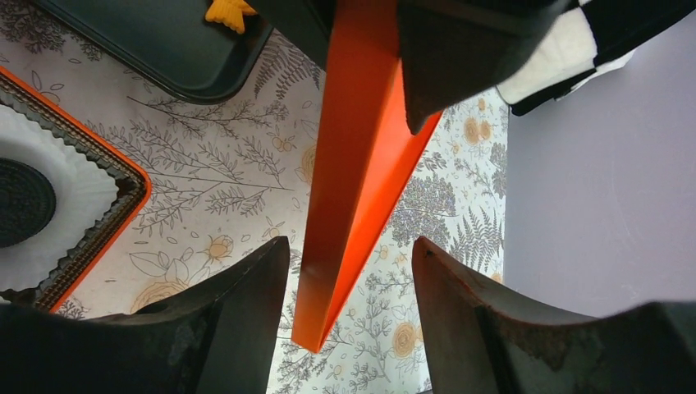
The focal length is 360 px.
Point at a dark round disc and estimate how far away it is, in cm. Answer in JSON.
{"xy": [27, 194], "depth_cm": 18.8}
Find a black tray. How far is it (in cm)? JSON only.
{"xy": [187, 52], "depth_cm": 25.6}
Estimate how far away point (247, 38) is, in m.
0.279
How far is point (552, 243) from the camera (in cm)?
58.2
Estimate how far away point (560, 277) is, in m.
0.569
